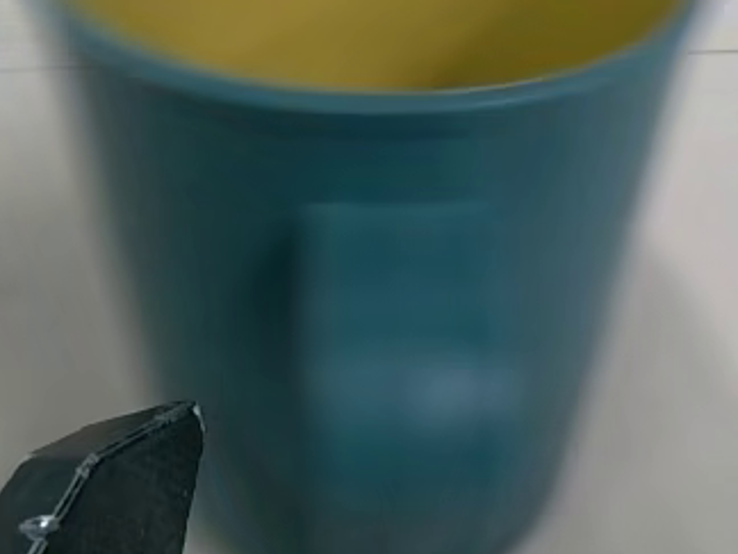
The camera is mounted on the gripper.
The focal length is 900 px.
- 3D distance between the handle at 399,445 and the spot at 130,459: 2.4cm
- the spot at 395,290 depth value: 8.2cm
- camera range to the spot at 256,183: 8.9cm
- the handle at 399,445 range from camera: 8.1cm
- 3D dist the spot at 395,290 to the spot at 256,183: 1.8cm
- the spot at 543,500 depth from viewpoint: 13.7cm
